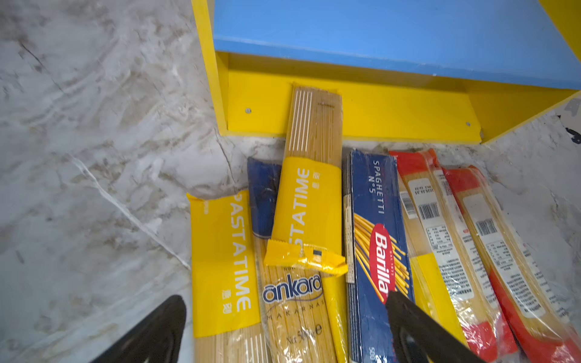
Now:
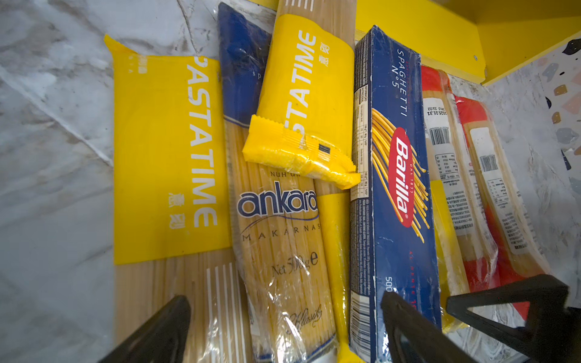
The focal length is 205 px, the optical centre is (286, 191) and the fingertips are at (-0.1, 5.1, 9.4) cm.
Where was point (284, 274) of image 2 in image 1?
[295, 343]
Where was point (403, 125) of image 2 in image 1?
[381, 221]
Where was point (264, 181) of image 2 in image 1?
[279, 275]
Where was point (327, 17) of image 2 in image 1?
[318, 149]
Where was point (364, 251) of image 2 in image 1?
[353, 326]
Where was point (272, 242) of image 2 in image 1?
[286, 320]
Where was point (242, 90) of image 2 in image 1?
[263, 214]
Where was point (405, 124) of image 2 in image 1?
[383, 219]
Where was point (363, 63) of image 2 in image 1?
[347, 176]
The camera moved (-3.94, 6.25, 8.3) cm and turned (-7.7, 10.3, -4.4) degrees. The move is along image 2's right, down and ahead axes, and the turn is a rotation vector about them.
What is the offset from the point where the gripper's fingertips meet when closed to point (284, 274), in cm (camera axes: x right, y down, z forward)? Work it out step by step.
Match in image 1: (295, 343)
Lens distortion: small
With the camera's turn undone = (295, 343) rotated by (7.7, -10.3, 4.4) degrees = (249, 304)
Parallax in x = 249 - 284 = -35 px
Pixels from centre = 249 - 286 = -37 px
Depth = (focal length · move right - pixels from centre · move ahead) / parallax = (205 · (-3.94) - (-37) · 8.3) / (-35) = (-807.7 - (-307.1)) / (-35) = -500.6 / (-35) = 14.3 cm
Right of the camera ≈ -0.2 cm
Down from the camera ≈ 5.4 cm
Offset = (right, down, depth) - fingertips = (-0.2, 5.4, 14.3) - (-0.1, 5.1, 9.4) = (-0.1, 0.3, 4.9) cm
Between the fingers? no
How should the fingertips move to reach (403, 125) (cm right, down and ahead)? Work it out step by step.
Match in image 1: (381, 221)
Lens distortion: small, but non-square pixels can throw off triangulation
Depth ≈ 18.6 cm
Right of the camera ≈ 10.6 cm
Down from the camera ≈ -5.6 cm
Offset = (right, down, depth) - fingertips = (10.6, -5.6, 18.6) - (-0.1, 5.1, 9.4) = (10.7, -10.7, 9.2) cm
Between the fingers? no
